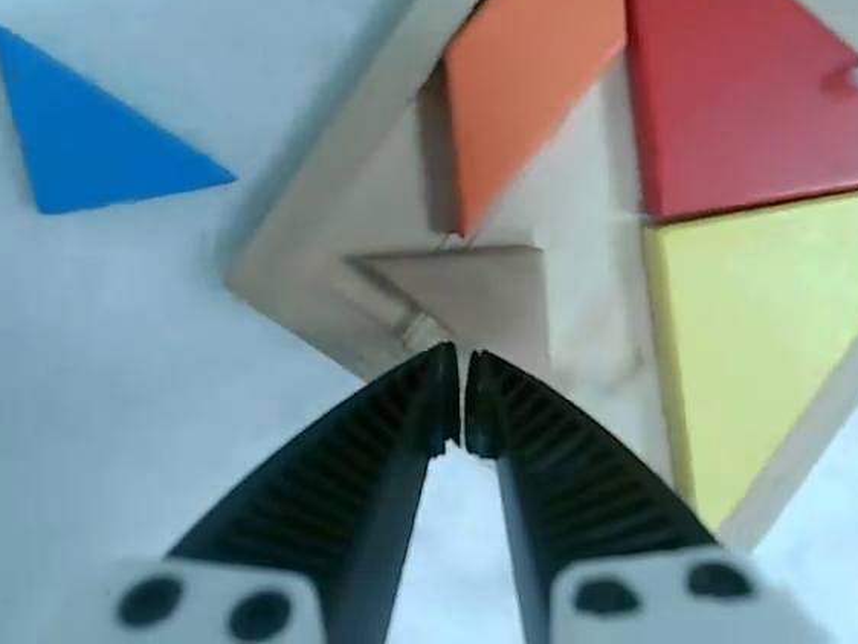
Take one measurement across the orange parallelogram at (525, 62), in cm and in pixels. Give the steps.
Real size ≈ 2.4 cm
Opposite edges: (468, 20), (577, 100)
Size in pixels = √((577 - 468)² + (100 - 20)²) = 135 px
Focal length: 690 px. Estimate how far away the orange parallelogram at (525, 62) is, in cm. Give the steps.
Distance from the camera = focal length × real size / size in pixels = 690 × 2.4 / 135 = 12.3 cm
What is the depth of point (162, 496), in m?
0.136
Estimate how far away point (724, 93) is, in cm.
13.2
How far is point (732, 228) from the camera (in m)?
0.135
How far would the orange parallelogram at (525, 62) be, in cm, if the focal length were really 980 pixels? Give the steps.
Distance from the camera = focal length × real size / size in pixels = 980 × 2.4 / 135 = 17.4 cm
